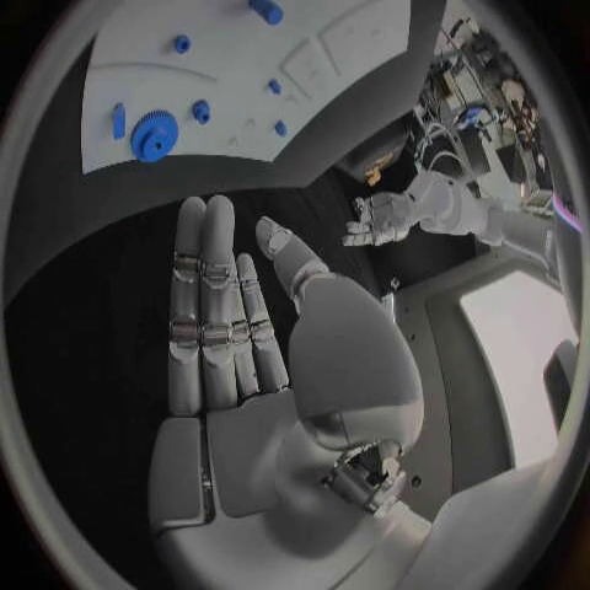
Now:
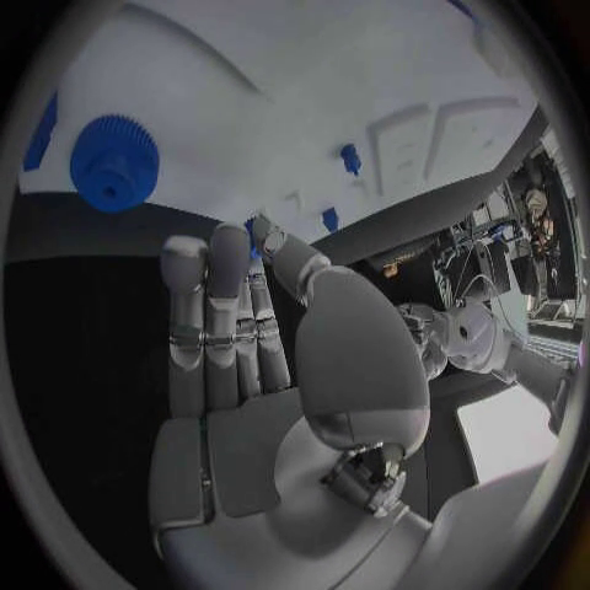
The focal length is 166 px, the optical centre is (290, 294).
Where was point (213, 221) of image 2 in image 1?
[206, 157]
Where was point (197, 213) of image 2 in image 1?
[196, 153]
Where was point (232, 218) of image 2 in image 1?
[217, 150]
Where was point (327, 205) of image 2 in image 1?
[276, 121]
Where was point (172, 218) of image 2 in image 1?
[181, 163]
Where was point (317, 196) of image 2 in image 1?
[266, 117]
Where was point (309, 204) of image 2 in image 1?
[263, 125]
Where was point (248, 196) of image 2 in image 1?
[225, 132]
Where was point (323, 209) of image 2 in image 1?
[274, 125]
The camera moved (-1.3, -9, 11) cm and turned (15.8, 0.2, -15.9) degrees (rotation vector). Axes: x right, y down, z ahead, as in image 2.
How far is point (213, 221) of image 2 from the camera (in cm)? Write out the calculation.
Same point in image 1: (206, 157)
Lens distortion: too large to triangulate
Depth by eye ≈ 16.8 cm
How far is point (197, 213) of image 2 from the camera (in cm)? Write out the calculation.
Same point in image 1: (196, 153)
Lens distortion: too large to triangulate
Depth by eye ≈ 14.2 cm
